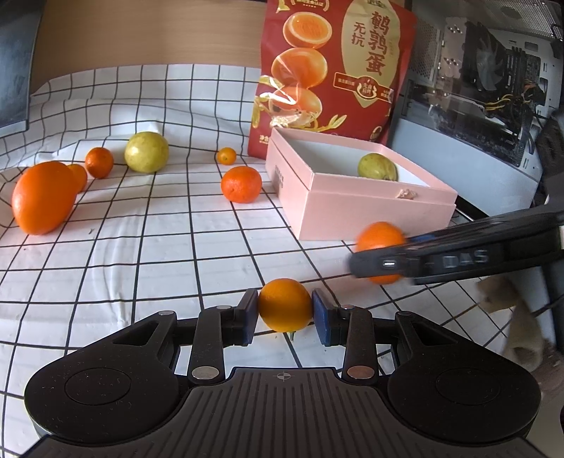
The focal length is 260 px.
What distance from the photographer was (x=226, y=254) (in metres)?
0.22

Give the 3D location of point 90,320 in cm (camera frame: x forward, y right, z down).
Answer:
(13.3, -12.7, 5.8)

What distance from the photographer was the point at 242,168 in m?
0.29

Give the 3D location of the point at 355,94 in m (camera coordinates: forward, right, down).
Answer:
(0.385, 0.122, -0.229)

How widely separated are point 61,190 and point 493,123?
59.6 cm

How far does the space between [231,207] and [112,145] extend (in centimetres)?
22.8

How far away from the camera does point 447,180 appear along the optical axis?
1.215 feet

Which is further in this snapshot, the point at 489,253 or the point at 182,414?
the point at 489,253

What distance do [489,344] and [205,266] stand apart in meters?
0.25

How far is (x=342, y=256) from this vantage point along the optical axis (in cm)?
24.2

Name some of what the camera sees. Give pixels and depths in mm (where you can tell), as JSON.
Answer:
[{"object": "small smooth orange", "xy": [285, 304], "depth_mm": 133}, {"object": "shiny red foil snack bag", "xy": [335, 70], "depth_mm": 361}, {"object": "tiny kumquat", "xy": [226, 155], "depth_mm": 390}, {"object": "checked cloth", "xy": [141, 253], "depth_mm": 199}, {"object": "big glossy oval orange", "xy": [44, 197]}]

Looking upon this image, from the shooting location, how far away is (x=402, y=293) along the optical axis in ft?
0.67

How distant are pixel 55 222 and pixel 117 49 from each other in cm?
34.5

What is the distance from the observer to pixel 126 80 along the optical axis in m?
0.35

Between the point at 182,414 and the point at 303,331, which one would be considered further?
the point at 303,331

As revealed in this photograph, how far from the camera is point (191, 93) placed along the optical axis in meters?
0.41

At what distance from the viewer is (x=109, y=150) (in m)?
0.32

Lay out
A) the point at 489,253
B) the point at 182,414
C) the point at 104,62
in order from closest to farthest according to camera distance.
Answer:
the point at 182,414 → the point at 489,253 → the point at 104,62
